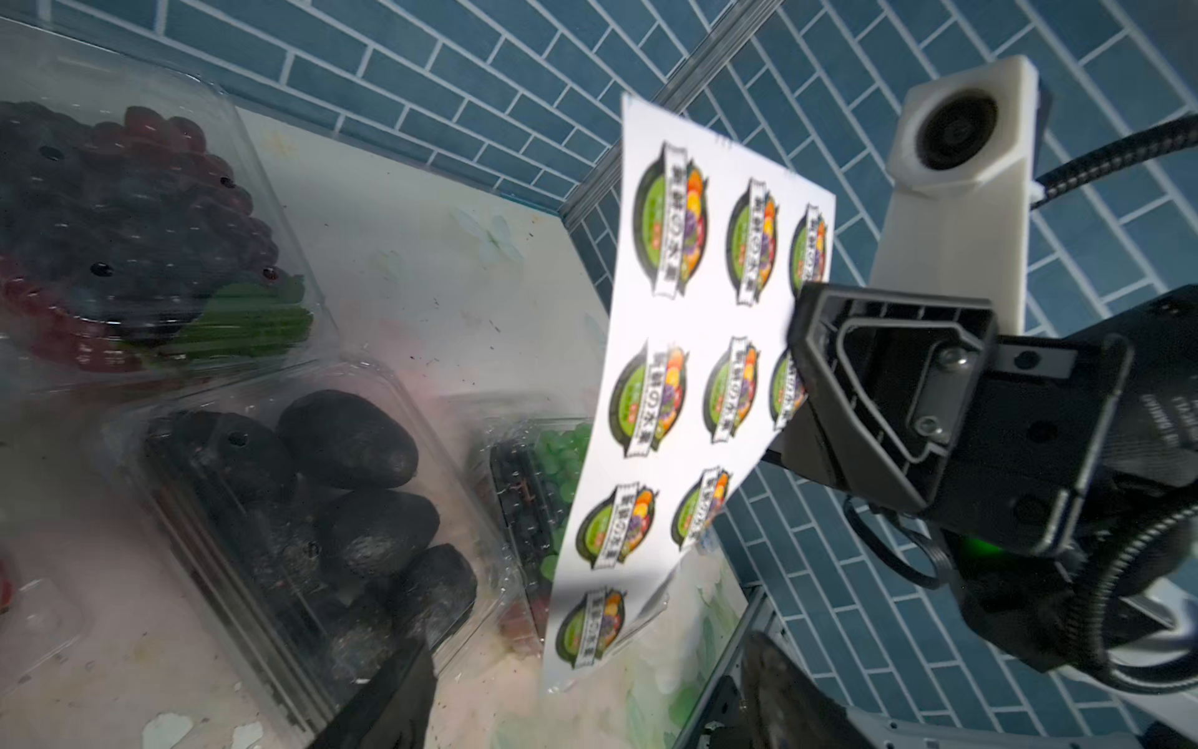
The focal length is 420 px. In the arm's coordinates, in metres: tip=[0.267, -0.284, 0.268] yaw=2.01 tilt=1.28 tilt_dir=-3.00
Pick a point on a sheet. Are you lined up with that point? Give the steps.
Sheet: at (687, 364)
Where the gripper would land if lowered vertically: (569, 643)
Error right in the image ≈ -0.015 m (measured in the arm's xy plane; from this camera angle, the point appears right of the landing spot)
Error up in the image ≈ 0.038 m
Image right, in the arm's axes = (cos(yaw), sin(yaw)) = (cos(2.01), sin(2.01)) = (-0.425, 0.905)
Image up, in the arm's axes = (-sin(yaw), cos(yaw)) = (-0.905, -0.425)
Move = error right × image right + error up × image up = -0.015 × (-0.425, 0.905) + 0.038 × (-0.905, -0.425) = (-0.028, -0.030) m
New position = tip + move = (0.267, -0.284) + (-0.028, -0.030) = (0.239, -0.314) m
Length of the move = √((-0.028)² + (-0.030)²) = 0.041 m
Lined up (within 0.02 m)? 0.041 ≥ 0.02, so no
